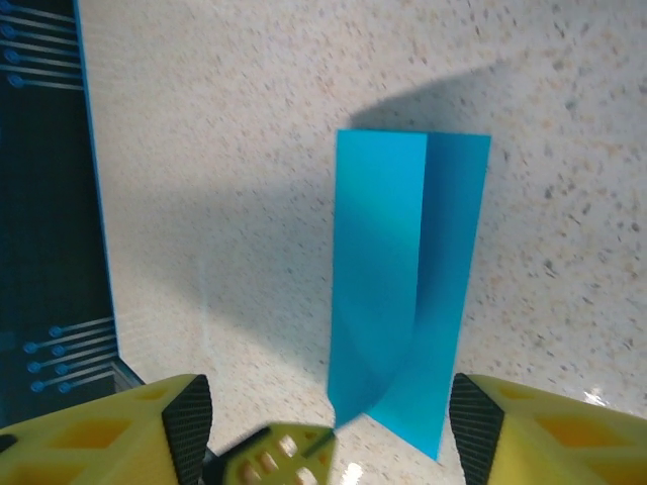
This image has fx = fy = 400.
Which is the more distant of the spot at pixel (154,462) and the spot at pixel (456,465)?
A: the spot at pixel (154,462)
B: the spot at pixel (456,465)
B
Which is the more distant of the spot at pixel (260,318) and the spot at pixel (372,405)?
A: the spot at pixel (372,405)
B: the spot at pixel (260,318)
B
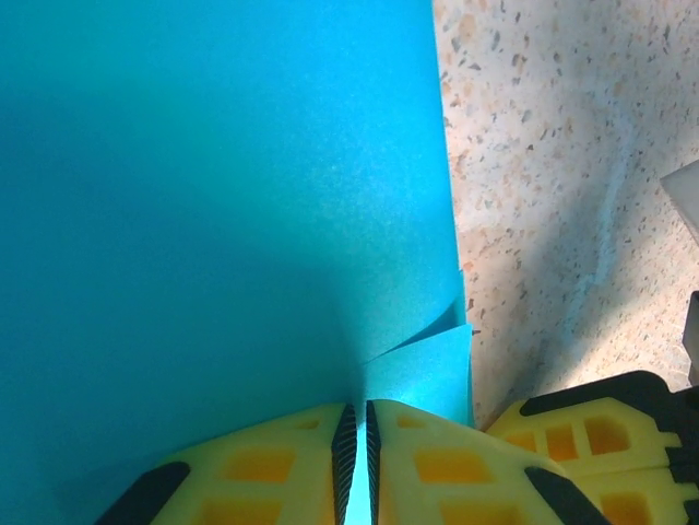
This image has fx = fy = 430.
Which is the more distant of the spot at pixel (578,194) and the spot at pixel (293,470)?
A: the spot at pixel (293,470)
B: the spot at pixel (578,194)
B
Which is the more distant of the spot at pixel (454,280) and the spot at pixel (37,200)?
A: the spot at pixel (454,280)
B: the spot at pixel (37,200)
A
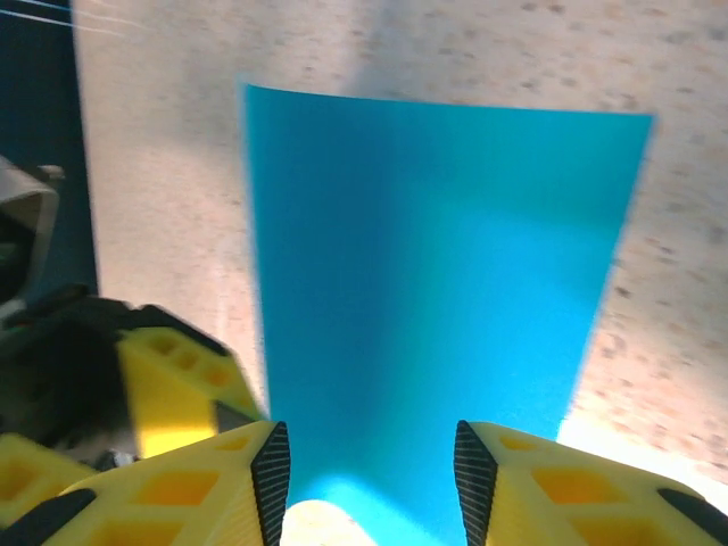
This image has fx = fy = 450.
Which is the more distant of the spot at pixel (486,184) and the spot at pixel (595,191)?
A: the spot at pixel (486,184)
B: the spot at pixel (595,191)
A
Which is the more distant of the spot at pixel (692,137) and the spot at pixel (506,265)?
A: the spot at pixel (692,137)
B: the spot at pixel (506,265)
B
